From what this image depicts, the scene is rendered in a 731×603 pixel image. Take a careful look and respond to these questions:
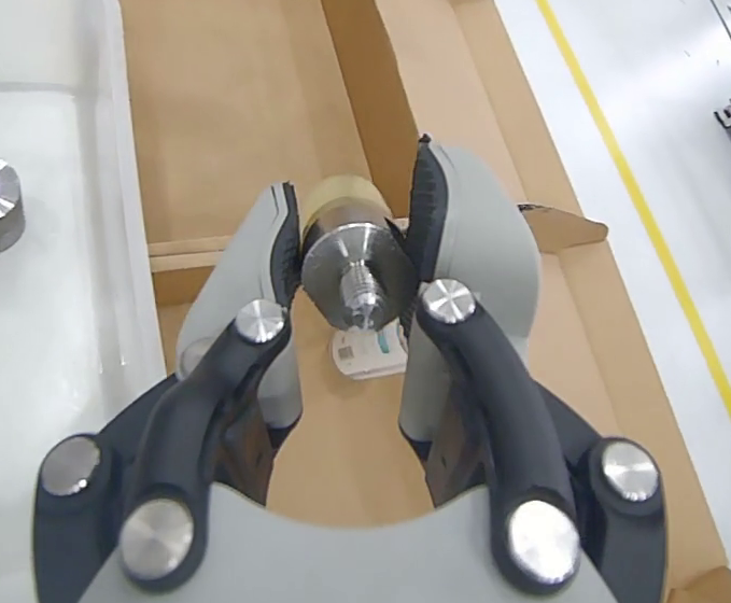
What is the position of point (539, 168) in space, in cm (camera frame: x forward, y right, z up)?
(54.4, 19.0, 14.3)

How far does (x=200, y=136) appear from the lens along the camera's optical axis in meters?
0.36

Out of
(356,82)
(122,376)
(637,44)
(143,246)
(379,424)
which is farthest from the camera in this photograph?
(637,44)

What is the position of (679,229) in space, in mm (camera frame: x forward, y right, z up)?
(1902, 1200, 260)

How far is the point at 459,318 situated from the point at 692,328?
2.00 metres

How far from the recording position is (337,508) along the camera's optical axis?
35.6cm

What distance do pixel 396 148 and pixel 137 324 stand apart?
242 millimetres

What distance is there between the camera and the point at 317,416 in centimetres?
36.2

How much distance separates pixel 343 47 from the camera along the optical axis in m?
0.43

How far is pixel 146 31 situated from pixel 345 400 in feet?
1.01

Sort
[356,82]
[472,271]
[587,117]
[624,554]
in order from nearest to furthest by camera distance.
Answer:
[624,554]
[472,271]
[356,82]
[587,117]

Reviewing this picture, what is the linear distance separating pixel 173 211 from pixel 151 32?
146mm

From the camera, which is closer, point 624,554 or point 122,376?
point 624,554

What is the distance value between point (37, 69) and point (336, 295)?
0.31 m

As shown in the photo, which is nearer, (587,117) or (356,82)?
(356,82)

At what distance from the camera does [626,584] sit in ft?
0.22

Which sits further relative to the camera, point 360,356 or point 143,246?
point 360,356

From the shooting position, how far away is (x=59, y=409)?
296 mm

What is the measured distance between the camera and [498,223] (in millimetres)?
102

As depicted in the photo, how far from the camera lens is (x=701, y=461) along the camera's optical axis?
157.6cm

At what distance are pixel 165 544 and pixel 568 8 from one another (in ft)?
8.05

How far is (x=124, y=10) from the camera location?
0.35m

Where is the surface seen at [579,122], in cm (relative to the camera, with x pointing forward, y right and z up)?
(174.6, 77.2, 63.5)
